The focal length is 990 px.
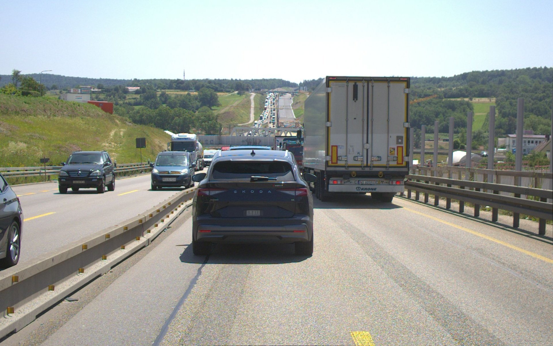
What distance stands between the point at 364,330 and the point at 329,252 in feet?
22.5

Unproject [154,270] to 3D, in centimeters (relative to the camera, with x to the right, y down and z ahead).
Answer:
(-160, 134, 1310)

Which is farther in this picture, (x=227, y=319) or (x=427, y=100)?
(x=427, y=100)

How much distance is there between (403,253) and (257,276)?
12.8 feet

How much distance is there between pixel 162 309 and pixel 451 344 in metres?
3.07

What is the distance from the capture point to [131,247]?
1421cm

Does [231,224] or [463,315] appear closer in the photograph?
[463,315]

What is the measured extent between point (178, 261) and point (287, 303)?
13.6ft

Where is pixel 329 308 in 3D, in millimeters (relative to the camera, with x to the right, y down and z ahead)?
(559, 1396, 10028)

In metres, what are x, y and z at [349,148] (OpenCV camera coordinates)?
(2.28, -0.63, 30.06)

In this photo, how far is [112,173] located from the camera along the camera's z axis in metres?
41.2

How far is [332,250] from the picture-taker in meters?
16.0

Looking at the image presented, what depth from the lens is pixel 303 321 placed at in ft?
30.3

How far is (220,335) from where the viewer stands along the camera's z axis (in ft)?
27.6

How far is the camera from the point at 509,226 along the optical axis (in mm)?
21790

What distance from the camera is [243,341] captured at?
813 cm

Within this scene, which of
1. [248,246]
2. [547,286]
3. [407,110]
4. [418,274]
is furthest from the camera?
[407,110]

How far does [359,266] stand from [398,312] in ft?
13.0

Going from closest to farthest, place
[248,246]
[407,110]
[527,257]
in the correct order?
[248,246]
[527,257]
[407,110]

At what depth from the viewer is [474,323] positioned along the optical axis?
9.14m

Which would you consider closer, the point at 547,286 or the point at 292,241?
the point at 547,286

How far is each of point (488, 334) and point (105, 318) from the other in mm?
3505

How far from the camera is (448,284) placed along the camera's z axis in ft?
39.1
